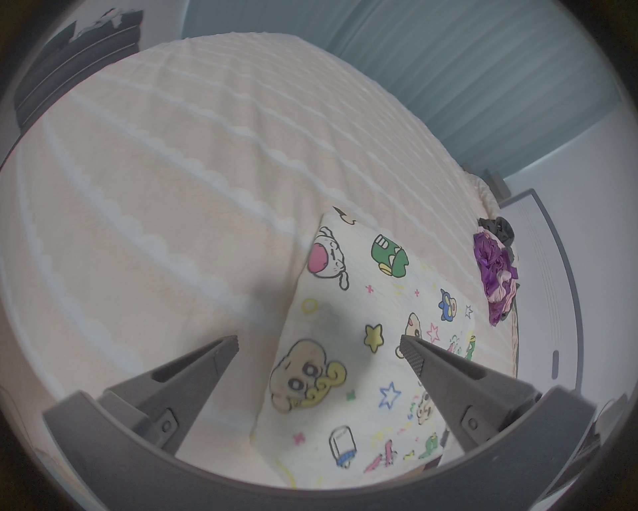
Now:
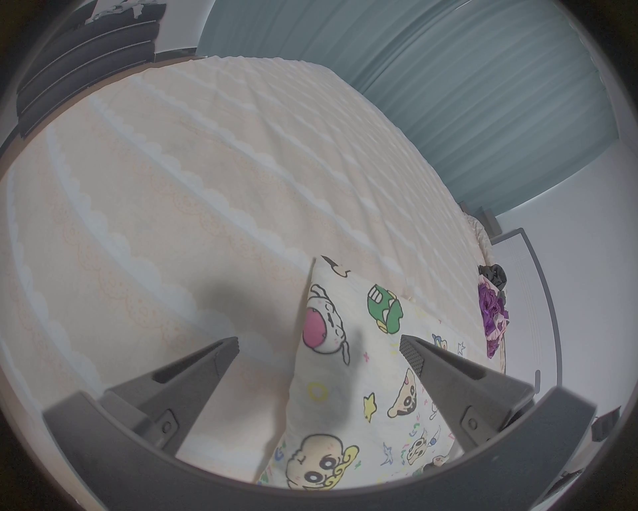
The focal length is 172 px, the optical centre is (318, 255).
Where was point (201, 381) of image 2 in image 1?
on the gripper
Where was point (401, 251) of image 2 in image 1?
[276, 129]
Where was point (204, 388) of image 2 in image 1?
on the gripper
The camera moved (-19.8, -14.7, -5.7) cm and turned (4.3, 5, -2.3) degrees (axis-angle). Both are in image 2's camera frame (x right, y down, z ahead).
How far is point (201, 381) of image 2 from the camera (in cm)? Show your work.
Same point in image 1: it moves with the camera, so can't triangulate
Estimated depth ≈ 5.4 cm
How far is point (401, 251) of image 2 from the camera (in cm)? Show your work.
Same point in image 1: (276, 129)
Lens distortion: too large to triangulate
Estimated depth ≈ 25.7 cm
